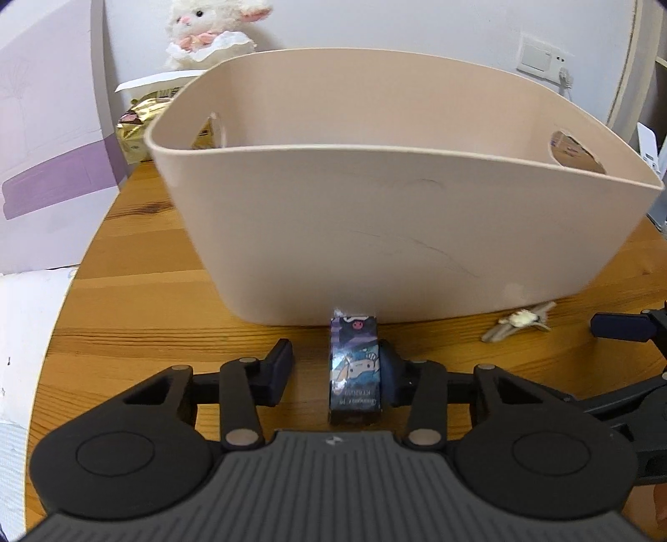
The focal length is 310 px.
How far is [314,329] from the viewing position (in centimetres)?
17.3

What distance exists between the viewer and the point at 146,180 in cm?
28.4

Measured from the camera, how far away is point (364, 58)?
0.702 ft

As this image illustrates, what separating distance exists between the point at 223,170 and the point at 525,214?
103 mm

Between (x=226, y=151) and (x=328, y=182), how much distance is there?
0.098ft

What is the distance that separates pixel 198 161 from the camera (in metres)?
0.079

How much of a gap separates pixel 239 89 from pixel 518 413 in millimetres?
257

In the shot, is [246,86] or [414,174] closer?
[414,174]

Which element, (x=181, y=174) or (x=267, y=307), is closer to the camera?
(x=181, y=174)

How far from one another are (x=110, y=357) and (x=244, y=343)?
3.69 inches

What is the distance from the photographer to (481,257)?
0.117 meters

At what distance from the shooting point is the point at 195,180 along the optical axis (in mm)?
85

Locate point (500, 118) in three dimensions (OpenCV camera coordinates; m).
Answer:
(0.165, -0.151, 0.250)

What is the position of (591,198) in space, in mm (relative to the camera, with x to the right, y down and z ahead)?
(105, -29, 92)

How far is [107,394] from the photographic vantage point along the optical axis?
0.138 meters

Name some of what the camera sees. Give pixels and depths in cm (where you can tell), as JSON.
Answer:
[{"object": "wooden table", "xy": [138, 329], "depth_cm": 16.8}, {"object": "small dark printed box", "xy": [354, 371], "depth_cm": 12.4}, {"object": "beige tub", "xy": [400, 234], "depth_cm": 10.4}, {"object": "purple-and-white board", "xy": [49, 158]}, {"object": "plush lamb", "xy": [210, 31], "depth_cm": 29.3}, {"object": "gold packet", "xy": [141, 125], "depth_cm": 28.3}]

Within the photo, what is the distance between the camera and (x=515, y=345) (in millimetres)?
165
